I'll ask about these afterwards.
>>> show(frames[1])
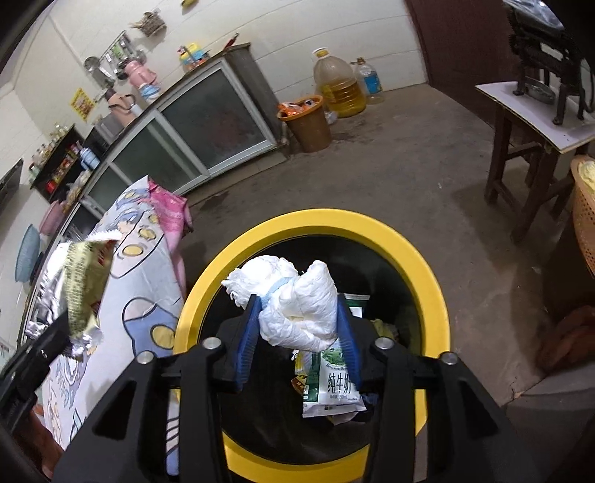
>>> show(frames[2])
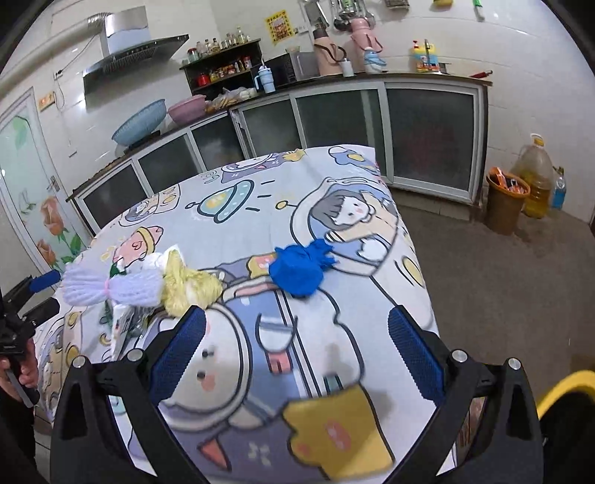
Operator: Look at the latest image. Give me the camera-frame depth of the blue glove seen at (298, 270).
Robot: approx. 224 mm
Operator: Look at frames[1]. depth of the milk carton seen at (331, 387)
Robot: approx. 248 mm
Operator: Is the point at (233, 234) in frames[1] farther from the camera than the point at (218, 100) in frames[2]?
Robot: no
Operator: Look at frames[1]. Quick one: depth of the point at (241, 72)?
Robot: approx. 874 mm
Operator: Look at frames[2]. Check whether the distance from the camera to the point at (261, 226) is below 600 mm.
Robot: yes
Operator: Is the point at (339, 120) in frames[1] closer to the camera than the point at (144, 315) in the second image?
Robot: no
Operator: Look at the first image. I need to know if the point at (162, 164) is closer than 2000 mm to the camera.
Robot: yes
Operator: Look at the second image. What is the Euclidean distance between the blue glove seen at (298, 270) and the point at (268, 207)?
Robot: approx. 199 mm
